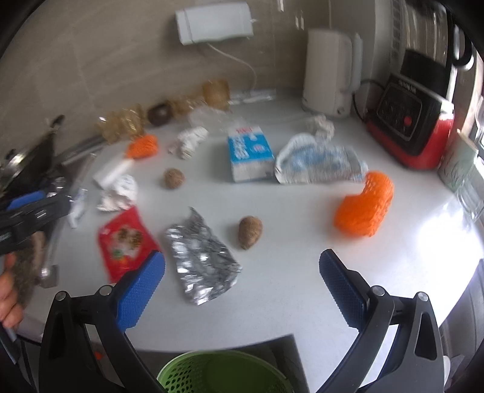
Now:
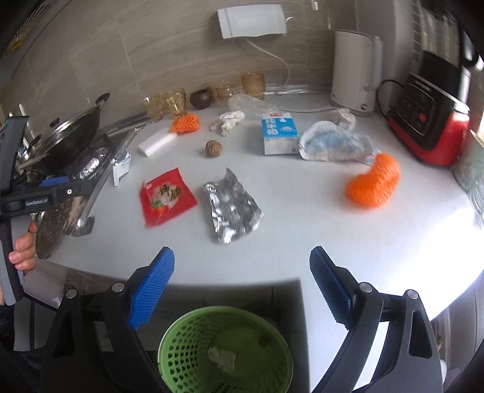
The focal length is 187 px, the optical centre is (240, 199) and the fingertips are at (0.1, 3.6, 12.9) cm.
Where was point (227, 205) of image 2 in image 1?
[197, 253]
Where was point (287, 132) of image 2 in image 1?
[260, 154]
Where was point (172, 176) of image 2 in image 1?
[131, 216]
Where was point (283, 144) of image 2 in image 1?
[256, 168]
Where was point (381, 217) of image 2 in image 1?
[376, 245]
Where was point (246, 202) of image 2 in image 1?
[218, 252]
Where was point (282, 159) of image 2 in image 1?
[254, 186]
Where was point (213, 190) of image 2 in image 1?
[178, 237]
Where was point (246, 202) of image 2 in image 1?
[219, 251]
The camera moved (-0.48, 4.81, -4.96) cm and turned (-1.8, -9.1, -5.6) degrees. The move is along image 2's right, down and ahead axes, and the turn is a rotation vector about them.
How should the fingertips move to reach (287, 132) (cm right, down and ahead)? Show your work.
Same point in image 1: (260, 154)
Lens distortion: too large to triangulate
Depth by eye ≈ 31.1 cm
Right of the camera ≈ 8.3 cm
Down from the camera ≈ -11.9 cm
Offset = (right, down, depth) − fingertips = (8.3, -11.9, 31.1) − (0.1, 3.6, 12.9) = (8.2, -15.5, 18.2) cm
Would closing now pinch that exact spot? no
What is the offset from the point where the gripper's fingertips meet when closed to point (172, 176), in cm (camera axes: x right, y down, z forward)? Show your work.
Same point in image 1: (131, 216)
Lens distortion: too large to triangulate
Depth by eye ≈ 33.6 cm
Right of the camera ≈ -12.9 cm
Down from the camera ≈ -4.4 cm
Offset = (right, down, depth) − fingertips = (-12.9, -4.4, 33.6) − (0.1, 3.6, 12.9) = (-13.0, -8.0, 20.7) cm
Would closing now pinch that exact spot? no
